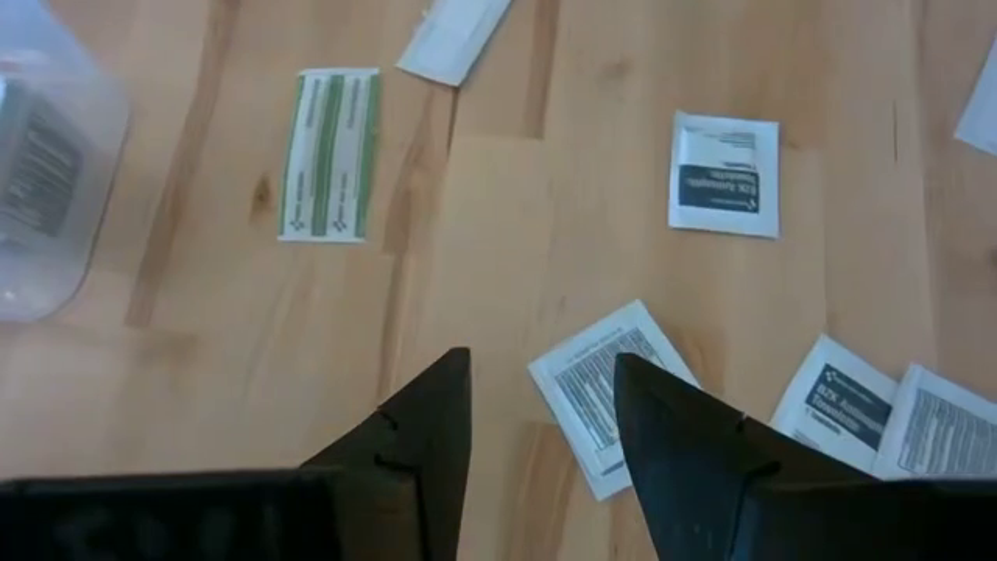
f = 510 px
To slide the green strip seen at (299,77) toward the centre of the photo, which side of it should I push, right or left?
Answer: Left.
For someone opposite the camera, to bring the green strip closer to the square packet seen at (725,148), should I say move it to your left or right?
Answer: Left.
